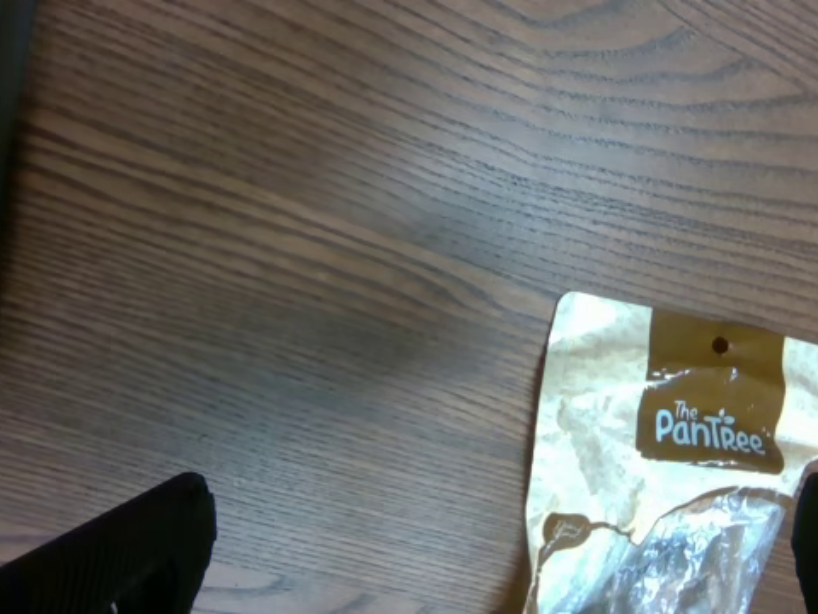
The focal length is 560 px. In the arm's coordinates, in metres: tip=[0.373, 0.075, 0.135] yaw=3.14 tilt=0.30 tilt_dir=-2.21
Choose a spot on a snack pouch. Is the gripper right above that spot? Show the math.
Snack pouch: pixel (691, 403)
Going straight down, the gripper lands at: (428, 317)
Offset right in the picture ≈ 0.120 m
Offset up in the picture ≈ -0.043 m
Picture right, in the arm's axes = (cos(yaw), sin(yaw)) = (cos(3.14), sin(3.14)) = (-1.000, 0.002)
Picture up, in the arm's axes = (-sin(yaw), cos(yaw)) = (-0.002, -1.000)
Move = offset right × picture right + offset up × picture up = 0.120 × (-1.000, 0.002) + (-0.043) × (-0.002, -1.000) = (-0.120, 0.043) m
Goal = tip + move = (0.373, 0.075) + (-0.120, 0.043) = (0.253, 0.118) m
Length of the move = √((-0.120)² + 0.043²) = 0.127 m
Lined up (within 0.02 m)? 0.127 ≥ 0.02, so no
